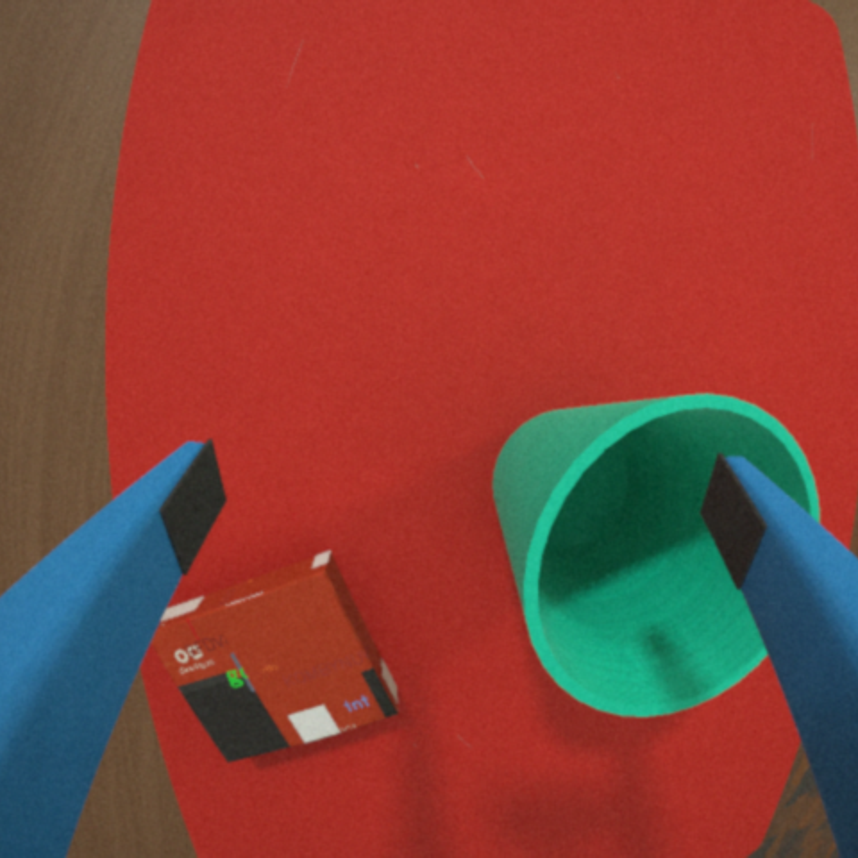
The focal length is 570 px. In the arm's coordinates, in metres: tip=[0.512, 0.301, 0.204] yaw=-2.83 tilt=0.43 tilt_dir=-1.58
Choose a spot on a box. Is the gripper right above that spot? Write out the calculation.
Box: at (276, 660)
Spot straight below the gripper: (417, 409)
Gap right in the image: about -0.051 m
Gap up in the image: about -0.087 m
Image right, in the arm's axes = (cos(yaw), sin(yaw)) = (cos(-2.83), sin(-2.83)) = (-0.952, -0.307)
Image up, in the arm's axes = (-sin(yaw), cos(yaw)) = (0.307, -0.952)
Move = gap right * image right + gap up * image up = -0.051 * (-0.952, -0.307) + (-0.087) * (0.307, -0.952) = (0.022, 0.098) m
New position = tip + move = (0.512, 0.301) + (0.022, 0.098) = (0.534, 0.399) m
Distance to move = sqrt(0.022^2 + 0.098^2) = 0.100 m
Lined up (within 0.02 m)? 0.100 >= 0.02, so no
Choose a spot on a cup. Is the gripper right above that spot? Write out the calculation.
Cup: at (637, 546)
Spot straight below the gripper: (417, 409)
Gap right in the image: about 0.077 m
Gap up in the image: about -0.045 m
Image right, in the arm's axes = (cos(yaw), sin(yaw)) = (cos(-2.83), sin(-2.83)) = (-0.952, -0.307)
Image up, in the arm's axes = (-sin(yaw), cos(yaw)) = (0.307, -0.952)
Move = gap right * image right + gap up * image up = 0.077 * (-0.952, -0.307) + (-0.045) * (0.307, -0.952) = (-0.087, 0.019) m
New position = tip + move = (0.512, 0.301) + (-0.087, 0.019) = (0.425, 0.320) m
Distance to move = sqrt((-0.087)^2 + 0.019^2) = 0.089 m
Lined up (within 0.02 m)? 0.089 >= 0.02, so no
